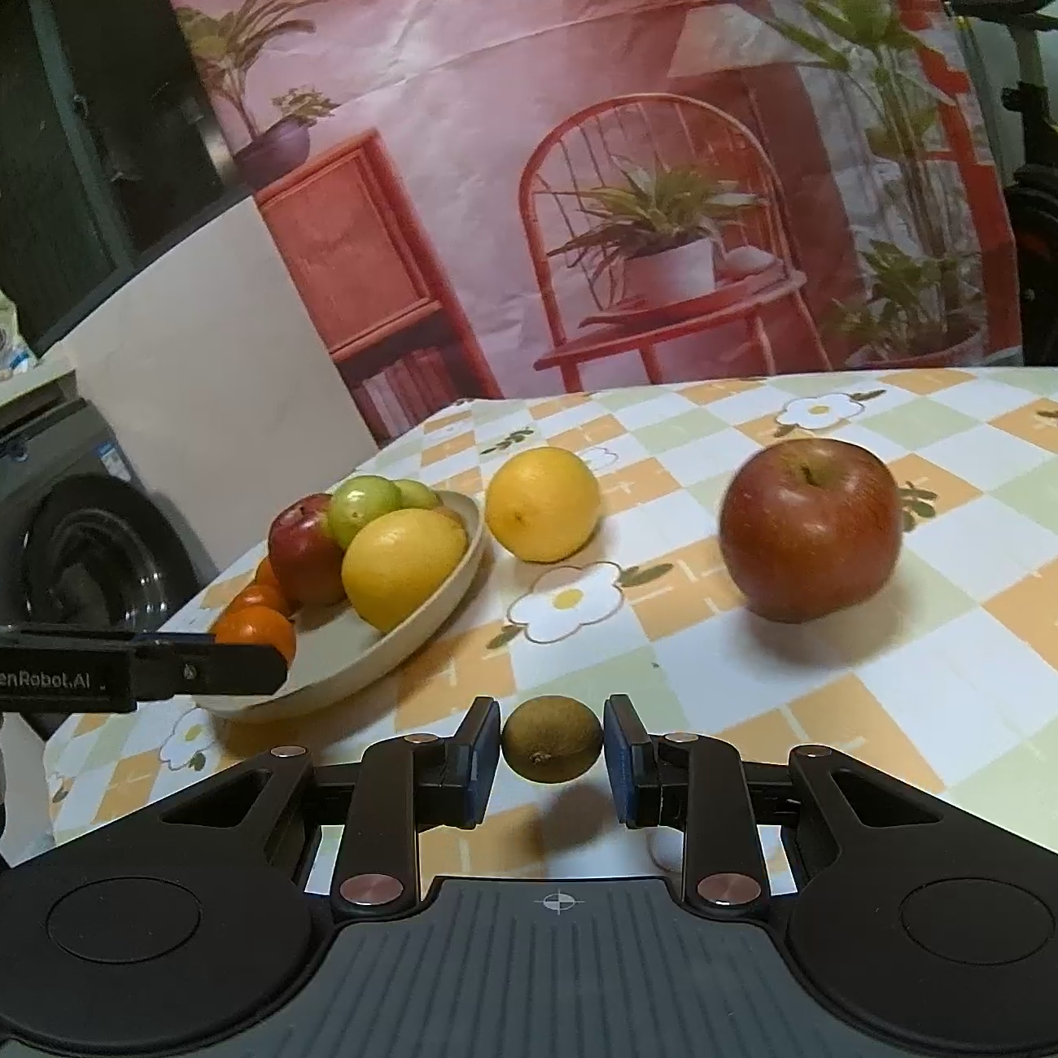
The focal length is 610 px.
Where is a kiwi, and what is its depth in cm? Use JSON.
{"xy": [552, 739], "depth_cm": 13.0}
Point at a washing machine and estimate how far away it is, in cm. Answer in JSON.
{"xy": [51, 538], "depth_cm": 83.7}
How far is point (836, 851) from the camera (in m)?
0.06
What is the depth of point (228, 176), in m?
1.01
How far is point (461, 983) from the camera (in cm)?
4.5
